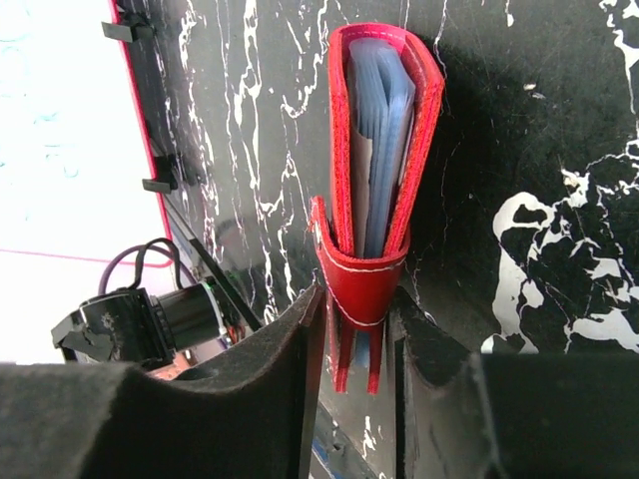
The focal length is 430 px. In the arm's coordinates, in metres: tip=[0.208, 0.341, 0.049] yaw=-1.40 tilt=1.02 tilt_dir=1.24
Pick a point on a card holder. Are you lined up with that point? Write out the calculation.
Card holder: pixel (376, 150)
Where the gripper would land if lowered vertically: (427, 267)
Offset right in the picture ≈ 0.013 m, after correcting for the viewing angle (in raw pixels, the point is left of the landing spot)
Offset up in the picture ≈ 0.054 m
Picture right, in the arm's axes = (cos(yaw), sin(yaw)) = (cos(-1.40), sin(-1.40)) = (0.170, -0.985)
Picture up, in the arm's axes = (-sin(yaw), cos(yaw)) = (0.985, 0.170)
Move = offset right · picture right + offset up · picture up = 0.013 · (0.170, -0.985) + 0.054 · (0.985, 0.170) = (0.055, -0.004) m
Target = tip + move = (0.208, 0.341) + (0.055, -0.004) = (0.263, 0.337) m
Length of the move = √(0.055² + (-0.004)²) = 0.055 m
Lined up (within 0.02 m)? 0.055 ≥ 0.02, so no
